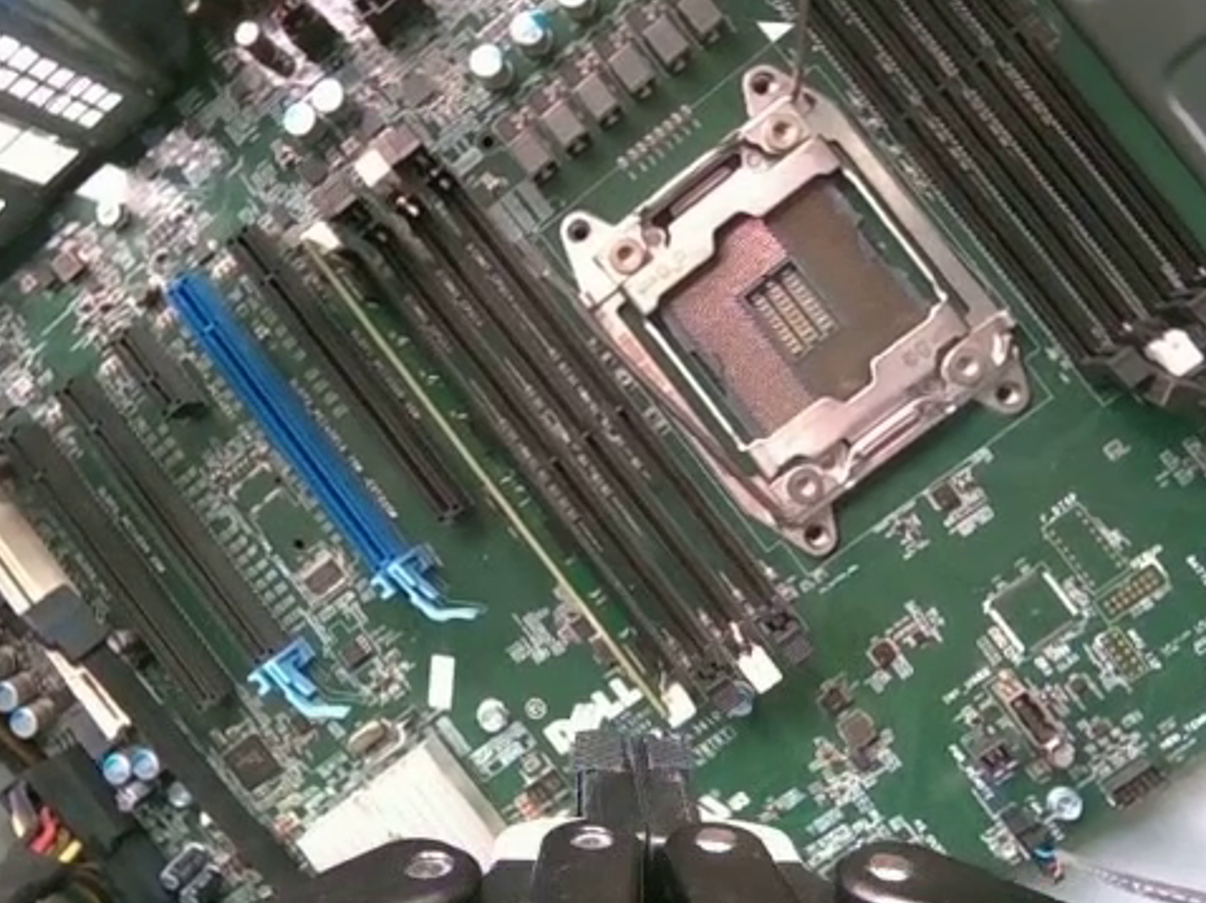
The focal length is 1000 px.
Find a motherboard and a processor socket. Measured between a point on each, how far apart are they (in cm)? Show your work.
Motherboard: at (551, 354), depth ≈ 24.9 cm
Processor socket: at (790, 303), depth ≈ 24.0 cm
Offset in the image plane ≈ 5.9 cm
Depth offset = 24.9 - 24.0 = 0.9 cm
Straight-line distance = √(offset in the image plane² + depth offset²) = √(5.9² + 0.9²) = 6.0 cm
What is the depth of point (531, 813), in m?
0.256
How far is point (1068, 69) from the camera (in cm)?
23.1
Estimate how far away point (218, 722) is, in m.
0.266
